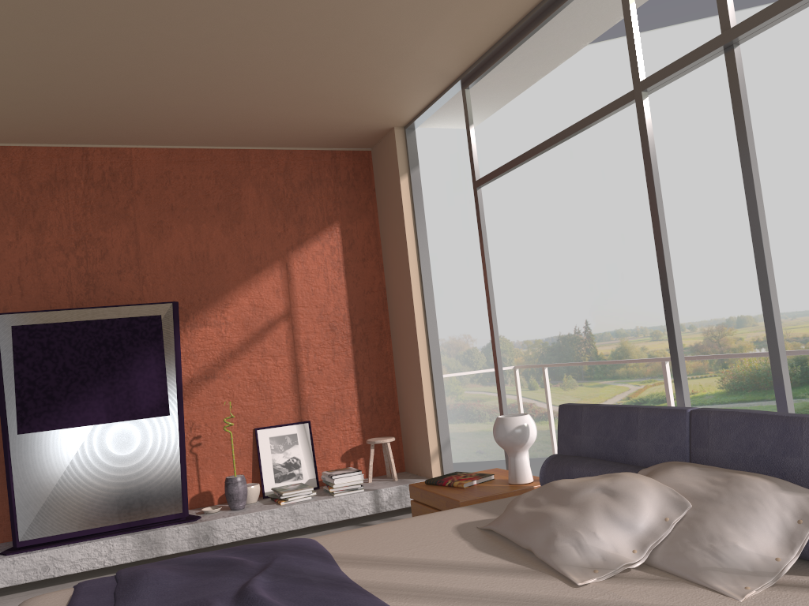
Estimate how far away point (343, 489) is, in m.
5.495
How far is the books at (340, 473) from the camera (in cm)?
551.3
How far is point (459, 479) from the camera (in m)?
3.745
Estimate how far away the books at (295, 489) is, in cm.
537.4
